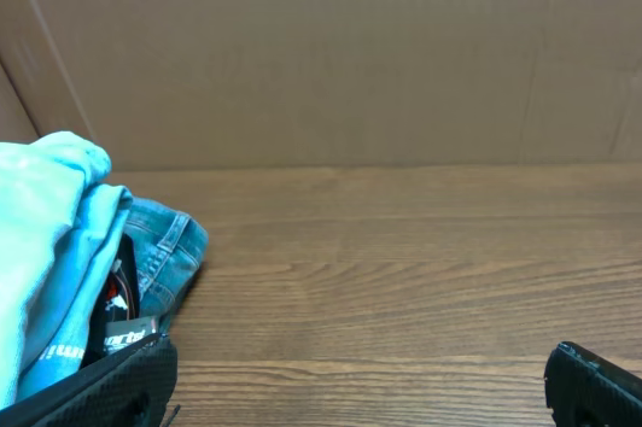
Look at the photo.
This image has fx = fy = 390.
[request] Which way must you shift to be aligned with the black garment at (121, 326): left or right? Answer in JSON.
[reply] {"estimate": "left"}
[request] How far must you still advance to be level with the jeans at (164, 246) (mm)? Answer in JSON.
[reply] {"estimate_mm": 219}
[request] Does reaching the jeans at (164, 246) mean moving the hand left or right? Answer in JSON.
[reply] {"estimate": "left"}
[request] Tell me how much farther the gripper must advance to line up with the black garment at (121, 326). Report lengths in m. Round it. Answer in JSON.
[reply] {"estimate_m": 0.12}
